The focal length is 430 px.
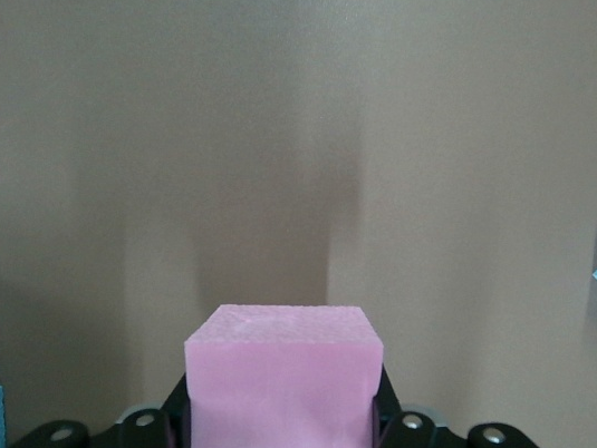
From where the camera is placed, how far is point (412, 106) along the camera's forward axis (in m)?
0.231

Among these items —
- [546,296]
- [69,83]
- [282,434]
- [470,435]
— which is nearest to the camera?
[470,435]

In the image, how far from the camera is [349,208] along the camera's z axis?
235mm

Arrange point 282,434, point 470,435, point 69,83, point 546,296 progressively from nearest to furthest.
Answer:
point 470,435 < point 282,434 < point 69,83 < point 546,296

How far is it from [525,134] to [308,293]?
15.0 cm

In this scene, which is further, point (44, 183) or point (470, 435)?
point (44, 183)

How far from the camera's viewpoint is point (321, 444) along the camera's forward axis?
12.9cm

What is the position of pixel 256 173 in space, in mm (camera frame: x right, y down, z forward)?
(-22, -27, 230)

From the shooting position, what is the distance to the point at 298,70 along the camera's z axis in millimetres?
226

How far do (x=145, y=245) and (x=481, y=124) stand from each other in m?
0.193

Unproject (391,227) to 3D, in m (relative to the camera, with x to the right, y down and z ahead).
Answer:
(0.051, 0.002, 0.237)

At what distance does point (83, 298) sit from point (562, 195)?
272 millimetres

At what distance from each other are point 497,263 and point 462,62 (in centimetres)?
11.3

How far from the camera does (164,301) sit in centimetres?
23.5

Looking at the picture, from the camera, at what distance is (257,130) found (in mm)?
228

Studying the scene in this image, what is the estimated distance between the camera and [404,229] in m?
0.238

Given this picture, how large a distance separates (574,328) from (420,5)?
206 millimetres

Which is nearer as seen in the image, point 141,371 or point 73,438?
point 73,438

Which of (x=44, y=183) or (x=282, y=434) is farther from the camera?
(x=44, y=183)

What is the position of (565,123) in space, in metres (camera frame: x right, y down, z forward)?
(0.150, -0.057, 0.236)

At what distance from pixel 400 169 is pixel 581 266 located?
12.5 centimetres

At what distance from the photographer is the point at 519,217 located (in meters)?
0.241

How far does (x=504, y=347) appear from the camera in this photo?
249mm
